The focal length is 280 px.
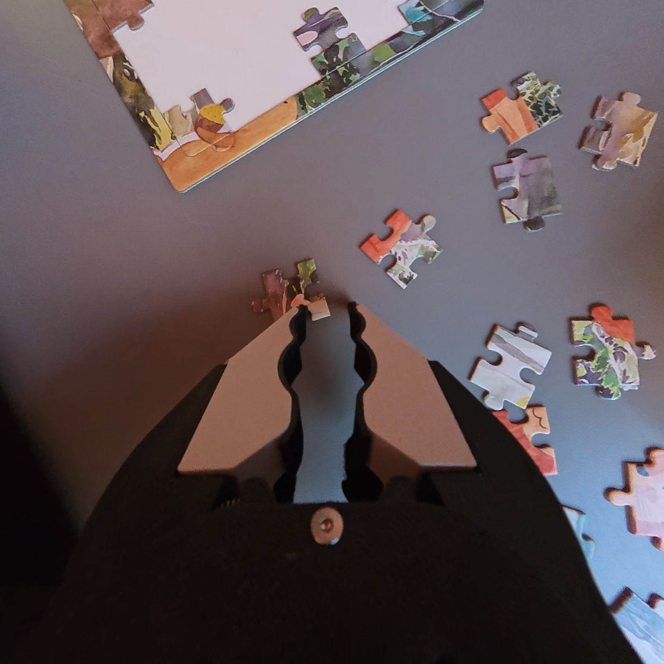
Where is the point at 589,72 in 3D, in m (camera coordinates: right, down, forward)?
(0.148, -0.150, 0.161)

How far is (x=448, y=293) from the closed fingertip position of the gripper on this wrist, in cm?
6.6

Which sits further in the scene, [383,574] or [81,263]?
[81,263]

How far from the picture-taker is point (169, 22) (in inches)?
6.90

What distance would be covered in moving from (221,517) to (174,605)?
0.48 inches

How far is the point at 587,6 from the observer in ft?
0.537

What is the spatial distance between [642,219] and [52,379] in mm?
341

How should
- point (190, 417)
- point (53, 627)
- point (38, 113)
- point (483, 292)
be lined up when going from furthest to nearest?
point (38, 113) → point (483, 292) → point (190, 417) → point (53, 627)

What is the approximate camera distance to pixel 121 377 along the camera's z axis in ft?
0.518

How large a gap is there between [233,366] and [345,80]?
0.183 meters

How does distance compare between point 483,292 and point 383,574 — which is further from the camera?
point 483,292

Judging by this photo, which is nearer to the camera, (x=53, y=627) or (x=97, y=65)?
(x=53, y=627)

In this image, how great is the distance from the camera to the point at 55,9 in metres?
0.180

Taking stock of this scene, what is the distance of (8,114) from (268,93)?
0.166 meters

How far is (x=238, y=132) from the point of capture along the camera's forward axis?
6.57 inches

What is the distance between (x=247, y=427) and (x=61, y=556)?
0.166 metres

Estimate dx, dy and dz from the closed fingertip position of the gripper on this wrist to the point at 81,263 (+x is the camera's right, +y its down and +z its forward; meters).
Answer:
(-0.147, -0.027, 0.012)

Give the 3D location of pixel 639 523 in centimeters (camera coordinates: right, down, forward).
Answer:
(15.2, 9.5, 13.8)

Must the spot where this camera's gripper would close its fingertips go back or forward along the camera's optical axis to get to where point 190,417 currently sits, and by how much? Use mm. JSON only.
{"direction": "back", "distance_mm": 77}

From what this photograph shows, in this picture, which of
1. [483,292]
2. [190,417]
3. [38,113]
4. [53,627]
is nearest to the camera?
[53,627]

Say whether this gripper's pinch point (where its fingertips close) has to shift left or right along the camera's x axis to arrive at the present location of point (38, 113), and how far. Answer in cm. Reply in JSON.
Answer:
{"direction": "left", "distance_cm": 18.2}

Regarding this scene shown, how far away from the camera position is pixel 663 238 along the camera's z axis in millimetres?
150

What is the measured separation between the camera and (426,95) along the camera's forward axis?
0.165 meters

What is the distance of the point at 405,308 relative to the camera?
0.154 m

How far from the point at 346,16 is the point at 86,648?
0.901 ft

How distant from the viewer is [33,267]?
166 millimetres

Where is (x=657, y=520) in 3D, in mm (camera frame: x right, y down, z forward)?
(161, 93, 138)
